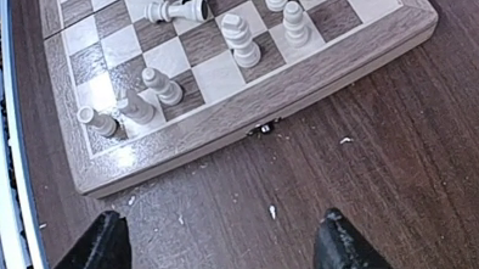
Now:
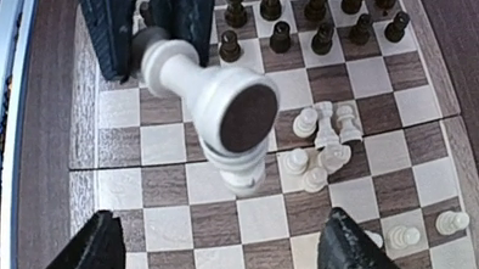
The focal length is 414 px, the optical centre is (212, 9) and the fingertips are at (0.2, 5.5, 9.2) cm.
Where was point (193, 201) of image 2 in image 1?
[135, 19]
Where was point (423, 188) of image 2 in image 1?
out of view
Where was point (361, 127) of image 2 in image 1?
out of view
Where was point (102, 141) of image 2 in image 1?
[64, 10]
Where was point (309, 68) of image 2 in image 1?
out of view
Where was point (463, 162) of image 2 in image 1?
out of view
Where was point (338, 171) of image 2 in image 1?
out of view
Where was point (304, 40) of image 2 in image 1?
out of view
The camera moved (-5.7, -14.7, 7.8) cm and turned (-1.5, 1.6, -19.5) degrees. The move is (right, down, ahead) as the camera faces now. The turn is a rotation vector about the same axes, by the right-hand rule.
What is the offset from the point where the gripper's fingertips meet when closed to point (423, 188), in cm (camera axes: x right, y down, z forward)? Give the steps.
In image 1: out of view, so can't triangulate
Depth ≈ 23.8 cm
Right of the camera ≈ 14.3 cm
Down from the camera ≈ 12.1 cm
From the fingertips = (right, down, depth) − fingertips = (14.3, 12.1, 23.8) − (0.2, 5.5, 9.2) = (14.1, 6.6, 14.6) cm
Between the fingers? no
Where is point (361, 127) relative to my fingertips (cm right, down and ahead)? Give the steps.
In image 1: out of view, so can't triangulate
Depth ≈ 26.6 cm
Right of the camera ≈ 10.3 cm
Down from the camera ≈ 8.2 cm
From the fingertips = (right, down, depth) − fingertips = (10.3, 8.2, 26.6) − (0.2, 5.5, 9.2) = (10.1, 2.7, 17.4) cm
Between the fingers? no
